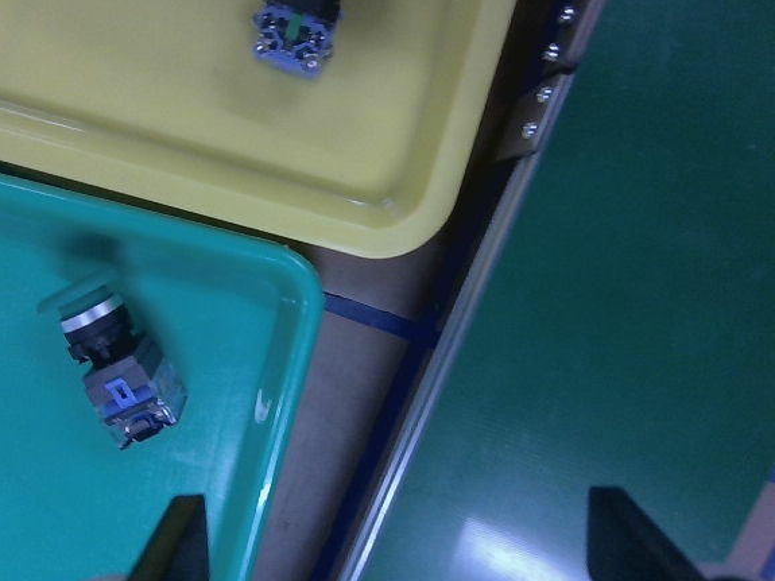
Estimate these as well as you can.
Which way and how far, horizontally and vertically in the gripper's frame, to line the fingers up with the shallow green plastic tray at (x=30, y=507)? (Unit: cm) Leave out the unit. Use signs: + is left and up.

[17.6, -7.8]

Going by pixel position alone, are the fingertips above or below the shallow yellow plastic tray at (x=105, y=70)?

below

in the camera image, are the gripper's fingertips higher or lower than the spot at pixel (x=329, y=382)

lower

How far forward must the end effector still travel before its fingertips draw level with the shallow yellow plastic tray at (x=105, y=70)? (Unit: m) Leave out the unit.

0.151

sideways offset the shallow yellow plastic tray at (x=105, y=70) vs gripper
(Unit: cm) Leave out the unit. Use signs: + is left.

12.6

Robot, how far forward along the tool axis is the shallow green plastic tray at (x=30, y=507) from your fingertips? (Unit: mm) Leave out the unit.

156

